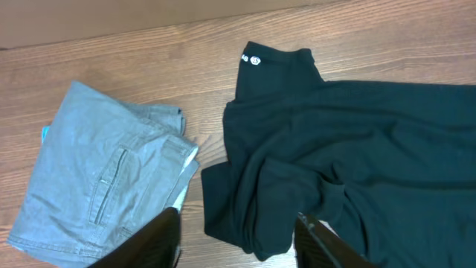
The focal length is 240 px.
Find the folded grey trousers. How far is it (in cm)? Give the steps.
Location: (97, 179)
Endpoints: (36, 160), (180, 207)
Size in the image = sqrt((180 - 36)^2 + (207 - 160)^2) = 151 px
Physical size ≈ 25.8 cm
Distance from the camera = focal length * physical size / size in the image = 240 * 25.8 / 151 = 41.0 cm
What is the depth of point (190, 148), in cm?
39.3
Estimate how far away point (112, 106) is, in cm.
41.7
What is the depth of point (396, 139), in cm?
46.6
